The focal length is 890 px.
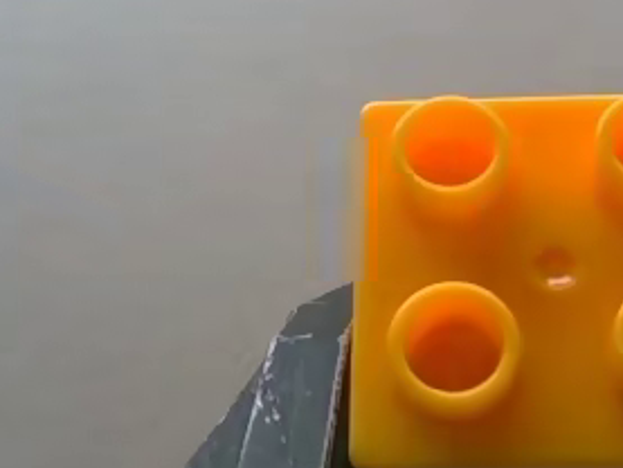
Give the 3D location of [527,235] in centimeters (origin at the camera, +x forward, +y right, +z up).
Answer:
(7.3, 1.8, 0.0)

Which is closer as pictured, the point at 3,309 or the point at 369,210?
the point at 369,210

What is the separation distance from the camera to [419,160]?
0.254ft

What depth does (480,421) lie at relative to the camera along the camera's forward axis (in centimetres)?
6.8

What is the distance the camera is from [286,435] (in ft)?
0.233

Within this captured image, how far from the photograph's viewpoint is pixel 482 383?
70 millimetres

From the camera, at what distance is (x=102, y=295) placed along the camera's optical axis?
159 millimetres

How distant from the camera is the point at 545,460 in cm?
6.6

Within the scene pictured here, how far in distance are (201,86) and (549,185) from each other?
0.125 meters

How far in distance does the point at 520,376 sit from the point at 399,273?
13mm

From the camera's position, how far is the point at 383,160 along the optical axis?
78 millimetres

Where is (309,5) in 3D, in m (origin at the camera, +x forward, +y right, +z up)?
(0.205, 0.000, 0.052)

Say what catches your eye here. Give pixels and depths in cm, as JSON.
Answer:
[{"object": "yellow cube", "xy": [563, 304], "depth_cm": 7.0}]

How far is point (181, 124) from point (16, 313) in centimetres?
4.9

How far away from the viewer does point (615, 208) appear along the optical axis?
0.073m
